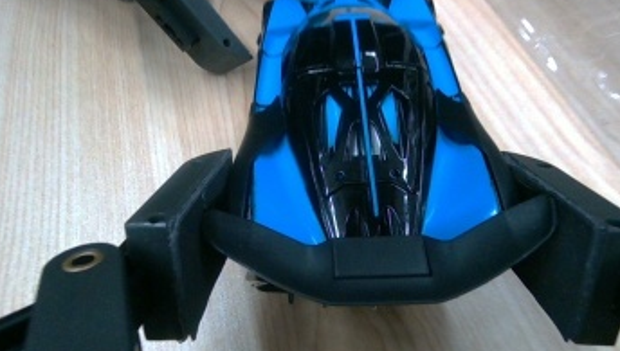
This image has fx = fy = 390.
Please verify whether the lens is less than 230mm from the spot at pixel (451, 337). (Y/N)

Y.

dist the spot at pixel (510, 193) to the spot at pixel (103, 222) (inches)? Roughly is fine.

It's about 5in.

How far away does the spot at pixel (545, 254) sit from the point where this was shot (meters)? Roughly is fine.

Roughly 0.08m.

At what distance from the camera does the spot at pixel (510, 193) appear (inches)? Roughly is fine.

That's 3in.

